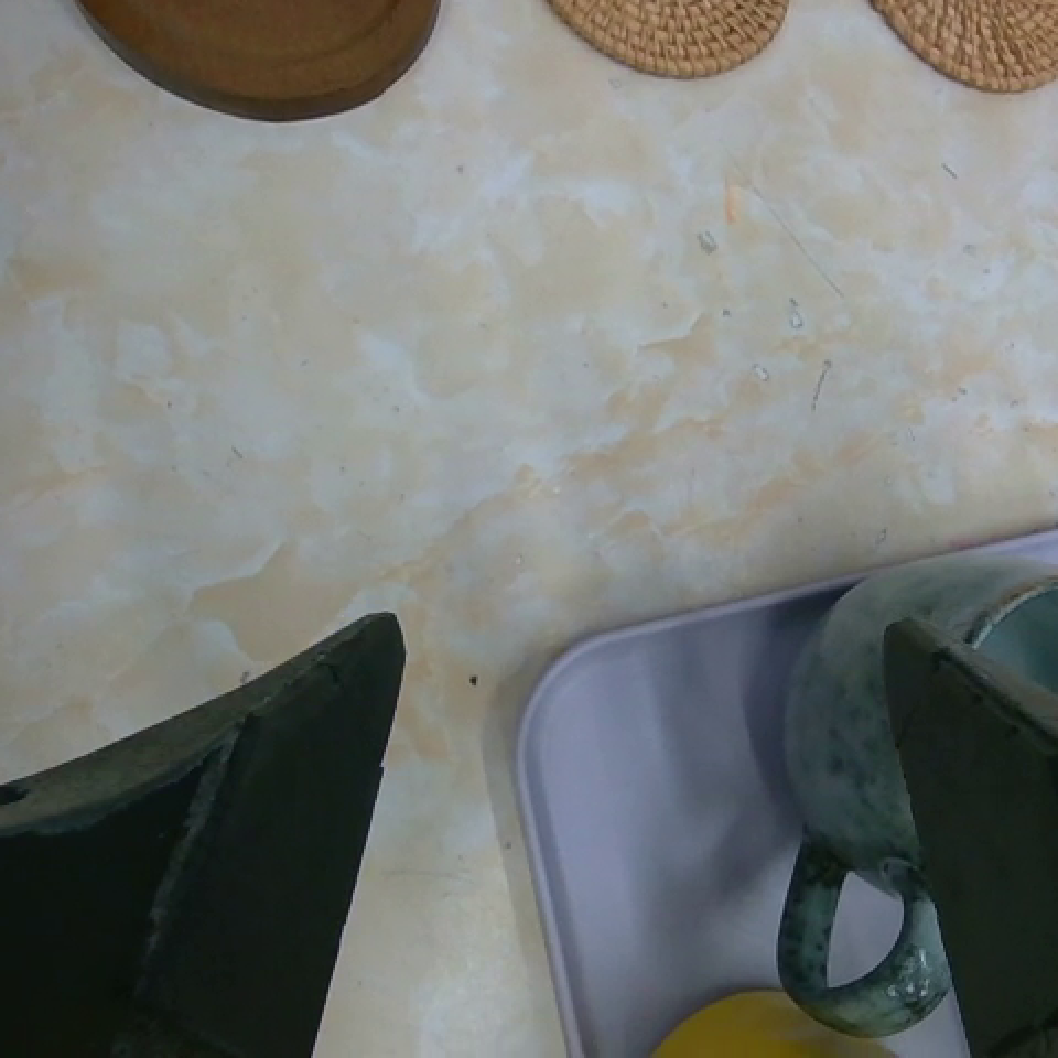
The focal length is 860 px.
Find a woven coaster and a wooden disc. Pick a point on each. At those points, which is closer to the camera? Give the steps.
Woven coaster: at (1001, 45), depth ≈ 32.8 cm
Wooden disc: at (276, 60), depth ≈ 25.0 cm
Depths: 25.0 < 32.8
Closer to the camera: wooden disc
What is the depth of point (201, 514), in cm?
23.5
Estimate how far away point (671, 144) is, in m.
0.289
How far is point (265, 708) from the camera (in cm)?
10.1
